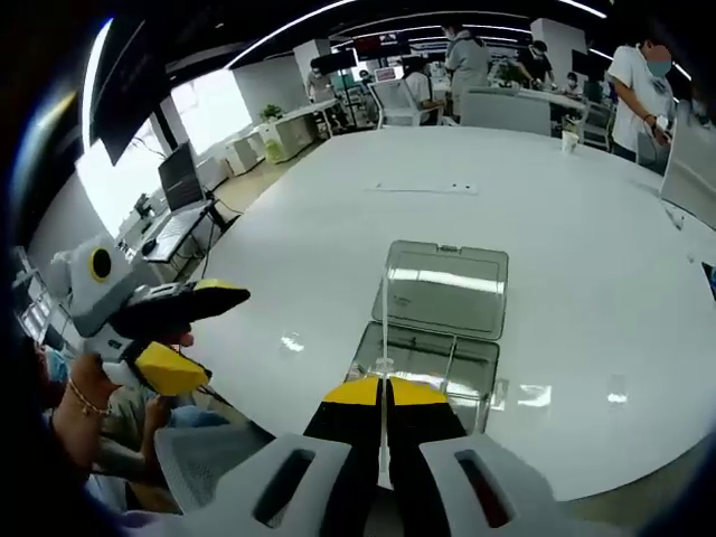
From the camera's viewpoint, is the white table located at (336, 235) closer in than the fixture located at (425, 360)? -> No
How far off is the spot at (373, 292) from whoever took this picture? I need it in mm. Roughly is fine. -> 379 mm
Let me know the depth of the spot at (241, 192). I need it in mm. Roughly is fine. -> 3166 mm
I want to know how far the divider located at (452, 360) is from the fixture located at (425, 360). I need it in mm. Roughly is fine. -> 30 mm
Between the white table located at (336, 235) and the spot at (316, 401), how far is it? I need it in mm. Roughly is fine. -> 338 mm
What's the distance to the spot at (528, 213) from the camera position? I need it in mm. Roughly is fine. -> 421 mm
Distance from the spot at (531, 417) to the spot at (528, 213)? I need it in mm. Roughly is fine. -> 403 mm
